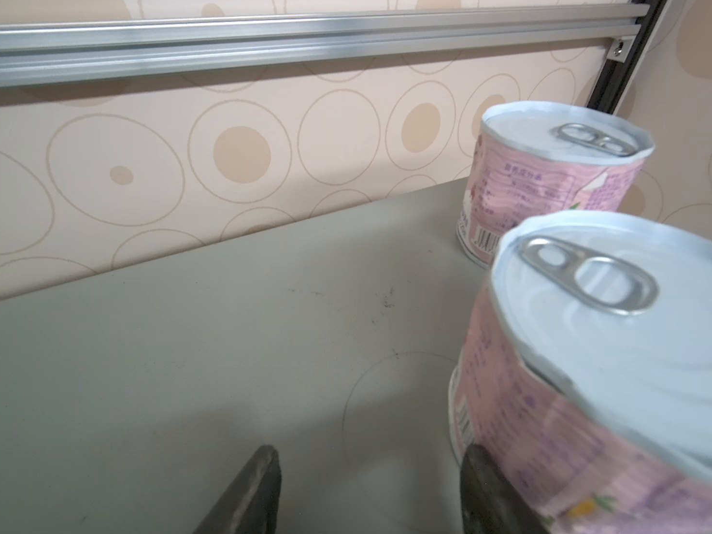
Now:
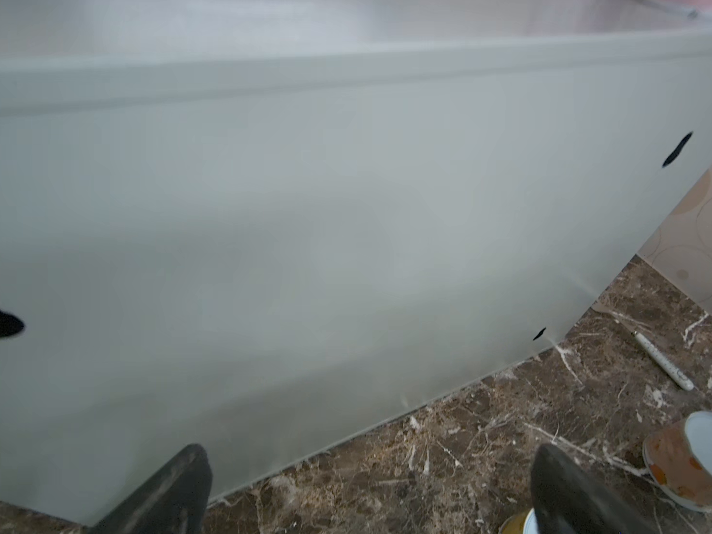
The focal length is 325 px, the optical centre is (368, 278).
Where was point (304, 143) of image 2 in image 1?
out of view
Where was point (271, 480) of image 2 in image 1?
out of view
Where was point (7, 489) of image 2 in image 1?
out of view
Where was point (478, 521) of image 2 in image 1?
out of view
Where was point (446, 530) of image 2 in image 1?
out of view
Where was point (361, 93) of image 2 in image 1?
out of view
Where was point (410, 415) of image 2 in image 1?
out of view
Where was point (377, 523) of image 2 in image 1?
out of view
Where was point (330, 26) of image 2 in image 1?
out of view
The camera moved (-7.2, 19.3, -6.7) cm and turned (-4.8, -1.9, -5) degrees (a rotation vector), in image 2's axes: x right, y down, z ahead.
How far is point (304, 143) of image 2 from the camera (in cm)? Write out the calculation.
Match in image 1: out of view, so can't triangulate
Depth ≈ 11.3 cm
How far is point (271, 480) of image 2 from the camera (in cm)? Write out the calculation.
Match in image 1: out of view, so can't triangulate
Depth ≈ 33.0 cm
